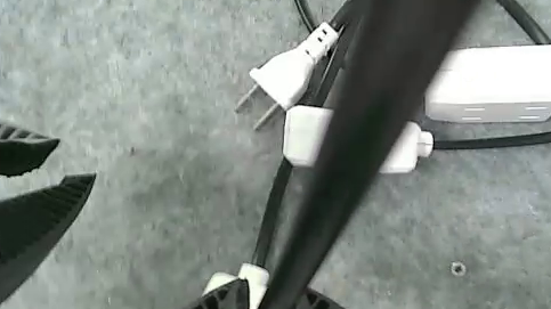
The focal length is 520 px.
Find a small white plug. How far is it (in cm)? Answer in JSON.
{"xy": [284, 75], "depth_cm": 21.2}
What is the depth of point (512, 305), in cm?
20.4
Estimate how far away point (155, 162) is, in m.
0.236
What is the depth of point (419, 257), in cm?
21.2
